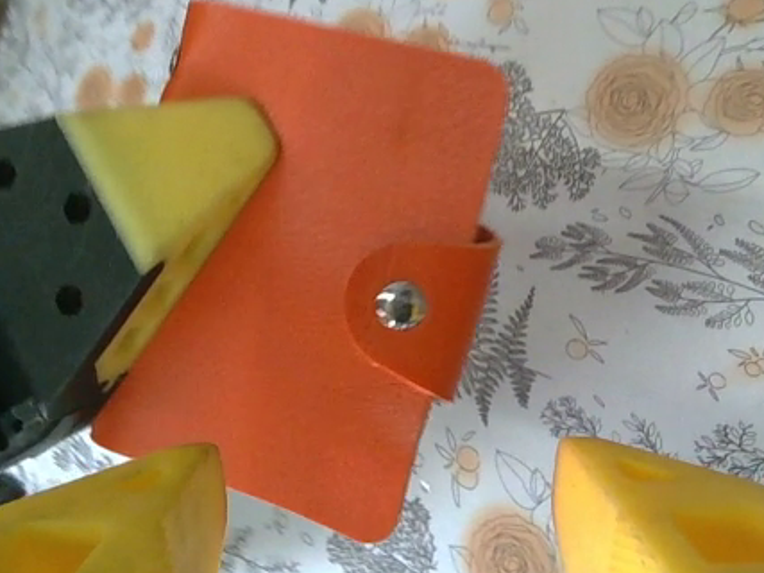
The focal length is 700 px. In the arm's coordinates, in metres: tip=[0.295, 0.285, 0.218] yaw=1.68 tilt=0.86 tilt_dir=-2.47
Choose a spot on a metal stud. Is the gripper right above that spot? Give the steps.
Metal stud: pixel (399, 303)
Going straight down, the gripper lands at: (672, 417)
Error right in the picture ≈ -0.018 m
Error up in the picture ≈ 0.027 m
Picture right, in the arm's axes = (cos(yaw), sin(yaw)) = (cos(1.68), sin(1.68)) = (-0.109, 0.994)
Picture up, in the arm's axes = (-sin(yaw), cos(yaw)) = (-0.994, -0.109)
Move = error right × picture right + error up × picture up = -0.018 × (-0.109, 0.994) + 0.027 × (-0.994, -0.109) = (-0.025, -0.021) m
Target = tip + move = (0.295, 0.285) + (-0.025, -0.021) = (0.270, 0.264) m
Distance to move = √((-0.025)² + (-0.021)²) = 0.033 m
Lined up (within 0.02 m)? 0.033 ≥ 0.02, so no
